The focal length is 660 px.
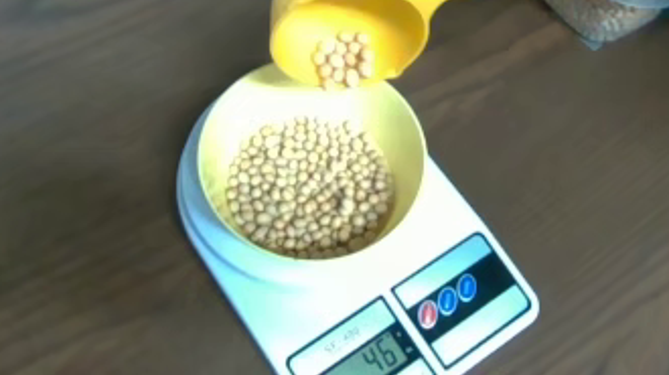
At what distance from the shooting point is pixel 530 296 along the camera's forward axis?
391mm

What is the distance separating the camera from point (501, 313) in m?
0.39

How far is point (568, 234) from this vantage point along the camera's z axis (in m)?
0.43

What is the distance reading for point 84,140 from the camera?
0.43 metres

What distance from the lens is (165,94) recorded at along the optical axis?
454mm

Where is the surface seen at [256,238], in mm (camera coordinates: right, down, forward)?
(-43, 28, 359)

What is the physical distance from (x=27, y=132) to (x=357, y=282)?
0.793ft

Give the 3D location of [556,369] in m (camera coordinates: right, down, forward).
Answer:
(0.133, 0.109, 0.390)

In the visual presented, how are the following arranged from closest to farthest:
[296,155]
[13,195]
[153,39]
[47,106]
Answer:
[296,155] → [13,195] → [47,106] → [153,39]

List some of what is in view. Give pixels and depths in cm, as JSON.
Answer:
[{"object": "white scale", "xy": [365, 292], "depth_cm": 37.9}, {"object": "pale yellow bowl", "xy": [311, 181], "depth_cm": 38.0}, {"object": "bright yellow scoop", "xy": [349, 19], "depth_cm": 27.4}]

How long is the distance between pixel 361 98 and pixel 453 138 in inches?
3.98

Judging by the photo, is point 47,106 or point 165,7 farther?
point 165,7

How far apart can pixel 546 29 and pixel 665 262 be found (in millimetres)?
191

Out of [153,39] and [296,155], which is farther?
[153,39]

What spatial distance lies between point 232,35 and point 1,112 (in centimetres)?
16.6

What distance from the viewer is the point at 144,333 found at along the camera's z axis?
1.252 feet

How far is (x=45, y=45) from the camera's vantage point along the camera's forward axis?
0.47m

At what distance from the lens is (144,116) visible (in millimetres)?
446
